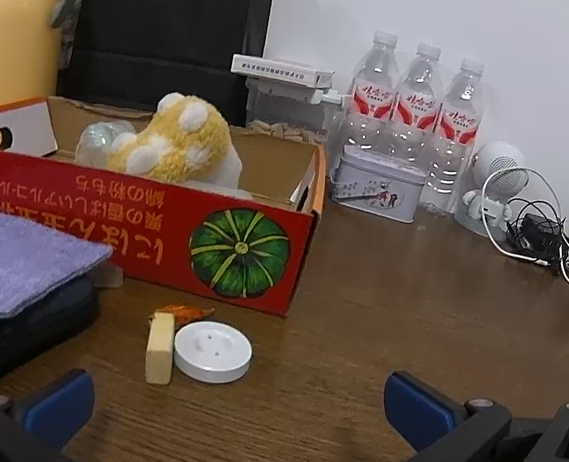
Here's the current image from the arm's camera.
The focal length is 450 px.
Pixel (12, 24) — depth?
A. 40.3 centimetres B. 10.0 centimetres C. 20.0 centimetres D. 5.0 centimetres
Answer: A
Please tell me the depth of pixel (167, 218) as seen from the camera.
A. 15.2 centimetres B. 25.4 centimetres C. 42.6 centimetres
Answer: B
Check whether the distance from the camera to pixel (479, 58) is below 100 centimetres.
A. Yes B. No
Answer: A
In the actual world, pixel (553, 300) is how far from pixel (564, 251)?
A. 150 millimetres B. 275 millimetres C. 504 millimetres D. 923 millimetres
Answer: A
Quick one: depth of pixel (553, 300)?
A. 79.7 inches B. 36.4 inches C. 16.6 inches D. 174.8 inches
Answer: C
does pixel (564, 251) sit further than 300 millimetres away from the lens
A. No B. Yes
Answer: B
